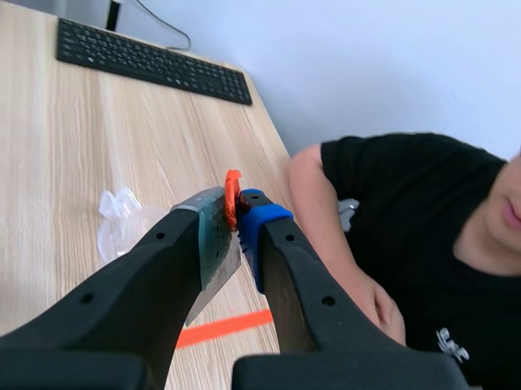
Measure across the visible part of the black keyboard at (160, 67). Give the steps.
Real size: about 40.6 cm
Edges: (57, 38), (249, 93)
Size in the image = sqrt((249 - 57)^2 + (93 - 38)^2) = 200 px
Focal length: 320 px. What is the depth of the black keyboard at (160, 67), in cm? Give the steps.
Distance from the camera = focal length * real size / size in the image = 320 * 40.6 / 200 = 65.0 cm
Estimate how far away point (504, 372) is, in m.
0.45
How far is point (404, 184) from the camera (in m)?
0.55
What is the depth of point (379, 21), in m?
0.71
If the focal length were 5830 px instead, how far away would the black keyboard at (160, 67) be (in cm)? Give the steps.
Distance from the camera = focal length * real size / size in the image = 5830 * 40.6 / 200 = 1183.5 cm
